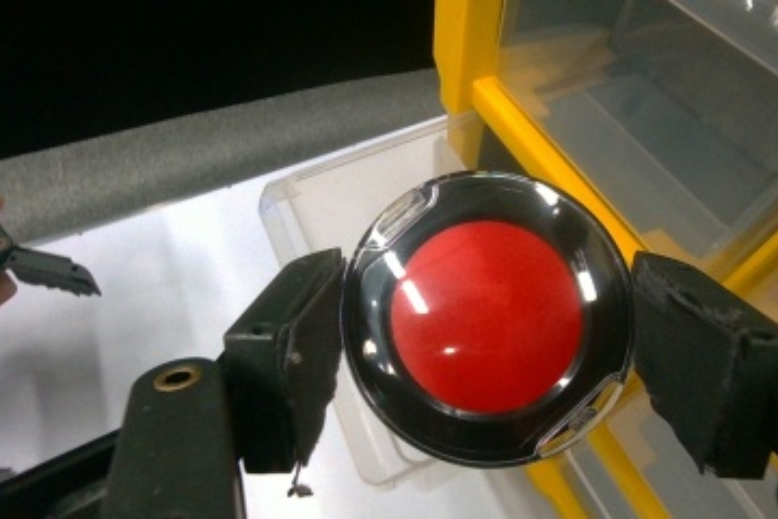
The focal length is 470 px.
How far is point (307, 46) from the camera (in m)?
1.17
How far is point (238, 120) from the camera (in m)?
1.23
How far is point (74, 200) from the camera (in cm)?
116.6
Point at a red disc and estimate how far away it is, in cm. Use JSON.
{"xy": [485, 299], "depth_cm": 8.4}
